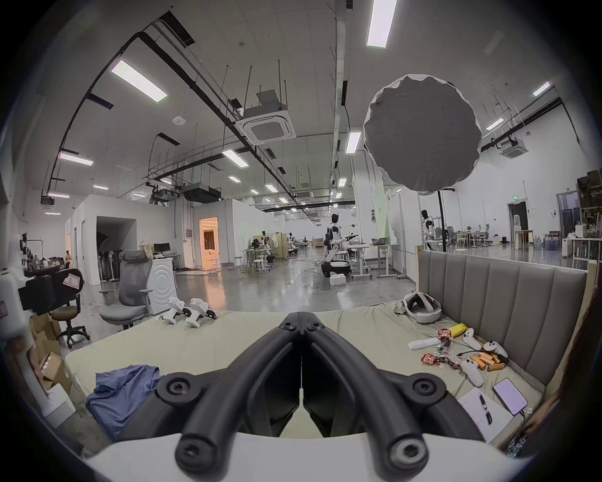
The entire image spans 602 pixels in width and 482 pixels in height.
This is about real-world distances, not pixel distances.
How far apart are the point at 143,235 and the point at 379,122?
7796 mm

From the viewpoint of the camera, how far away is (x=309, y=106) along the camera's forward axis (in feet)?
15.18

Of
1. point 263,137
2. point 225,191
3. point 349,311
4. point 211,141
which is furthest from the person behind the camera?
point 225,191

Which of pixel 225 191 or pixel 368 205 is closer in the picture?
pixel 368 205

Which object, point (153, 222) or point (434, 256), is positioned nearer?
point (434, 256)

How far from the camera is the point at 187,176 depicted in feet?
21.12

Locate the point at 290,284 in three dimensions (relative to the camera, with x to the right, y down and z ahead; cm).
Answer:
(-24.8, 99.2, 406.9)

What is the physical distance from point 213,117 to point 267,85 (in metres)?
2.06

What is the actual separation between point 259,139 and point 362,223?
4220mm

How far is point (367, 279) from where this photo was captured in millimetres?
3697

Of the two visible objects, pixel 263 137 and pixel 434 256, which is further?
pixel 263 137

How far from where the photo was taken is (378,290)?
285.4 cm

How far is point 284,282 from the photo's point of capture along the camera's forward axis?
4.33m

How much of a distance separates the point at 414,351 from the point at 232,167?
854.8 centimetres

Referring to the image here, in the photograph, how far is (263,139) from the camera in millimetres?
3447

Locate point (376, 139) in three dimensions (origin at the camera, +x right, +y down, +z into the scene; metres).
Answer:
(0.506, -0.688, 1.011)

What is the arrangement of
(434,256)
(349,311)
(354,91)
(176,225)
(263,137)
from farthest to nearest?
(176,225)
(354,91)
(263,137)
(349,311)
(434,256)

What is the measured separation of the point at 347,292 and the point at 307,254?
14.047 feet

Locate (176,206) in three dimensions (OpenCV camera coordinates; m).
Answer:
(-5.459, -1.557, 6.531)

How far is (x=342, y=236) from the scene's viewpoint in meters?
4.40

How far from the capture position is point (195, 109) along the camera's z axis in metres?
3.80

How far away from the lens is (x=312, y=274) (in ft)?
16.01

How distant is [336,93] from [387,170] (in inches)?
135.49
